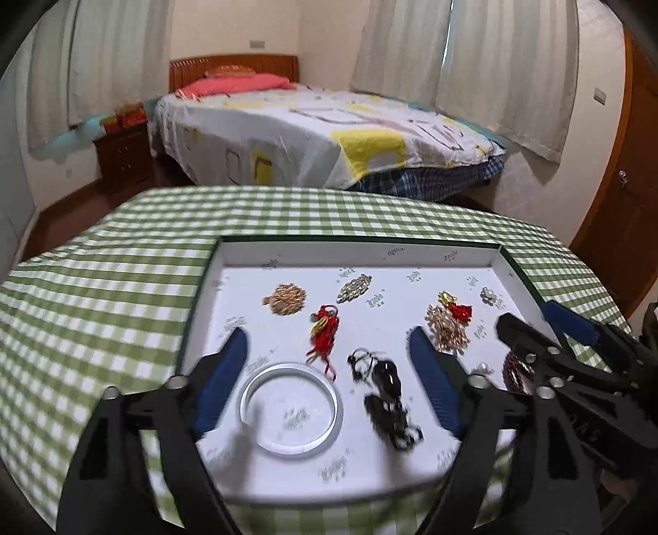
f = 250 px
est. distance the bed at [321, 136] to the red knot charm at [324, 329]	37.6 cm.
depth excess of the white-lined tray at [230, 264] over the red knot charm at [324, 329]	5.0 cm.
camera proximity the point at [271, 206] vs the crystal brooch at [354, 287]	The crystal brooch at [354, 287].
viewer distance to the bed at [321, 136]	43.0 cm.
